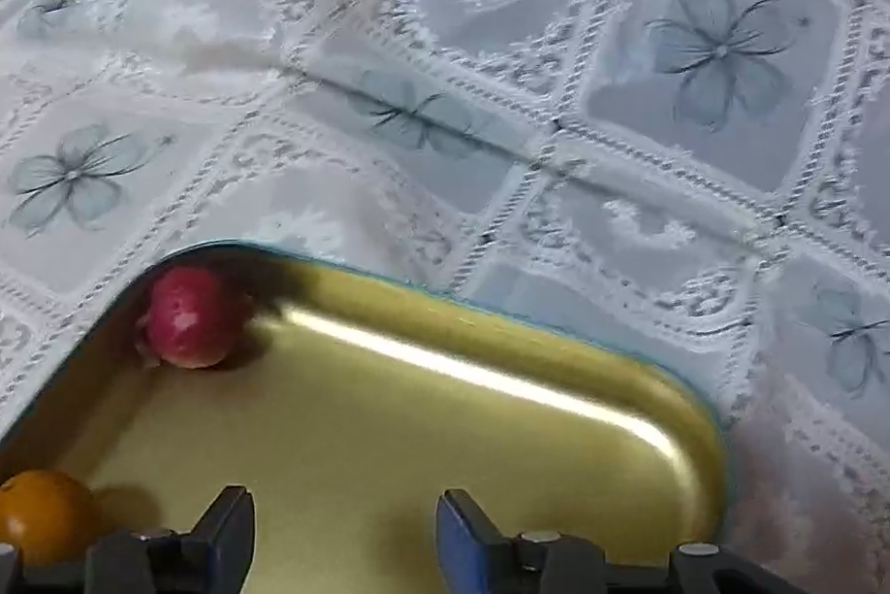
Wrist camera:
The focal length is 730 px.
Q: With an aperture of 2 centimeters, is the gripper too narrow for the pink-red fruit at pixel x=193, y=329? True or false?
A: True
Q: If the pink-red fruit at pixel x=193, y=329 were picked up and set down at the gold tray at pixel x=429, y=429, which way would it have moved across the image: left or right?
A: right
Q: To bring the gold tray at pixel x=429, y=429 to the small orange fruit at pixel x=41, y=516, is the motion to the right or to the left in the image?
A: left
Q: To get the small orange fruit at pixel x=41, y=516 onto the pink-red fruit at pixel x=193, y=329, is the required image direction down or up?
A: up
